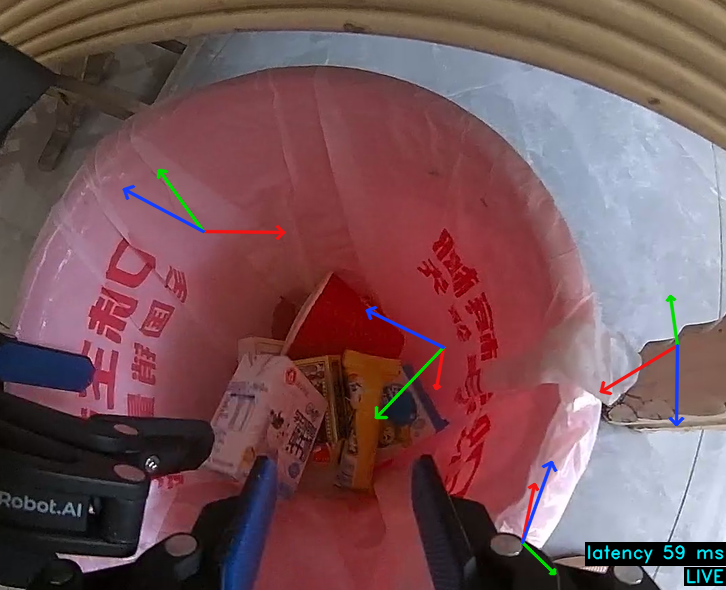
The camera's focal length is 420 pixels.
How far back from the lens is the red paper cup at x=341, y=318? 0.34 metres
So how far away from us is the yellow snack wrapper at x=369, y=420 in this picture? 0.29 metres
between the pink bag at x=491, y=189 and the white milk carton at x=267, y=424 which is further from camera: The white milk carton
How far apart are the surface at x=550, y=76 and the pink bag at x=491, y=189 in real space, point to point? 0.48 metres
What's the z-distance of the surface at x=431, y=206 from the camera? 0.21 metres
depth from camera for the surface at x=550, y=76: 0.49 metres
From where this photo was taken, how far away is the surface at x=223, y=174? 0.22 metres
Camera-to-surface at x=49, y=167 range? 0.56 metres
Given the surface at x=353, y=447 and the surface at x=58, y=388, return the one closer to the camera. The surface at x=58, y=388
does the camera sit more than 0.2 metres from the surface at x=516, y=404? Nope
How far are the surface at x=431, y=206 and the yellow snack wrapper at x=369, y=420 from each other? 0.16 metres
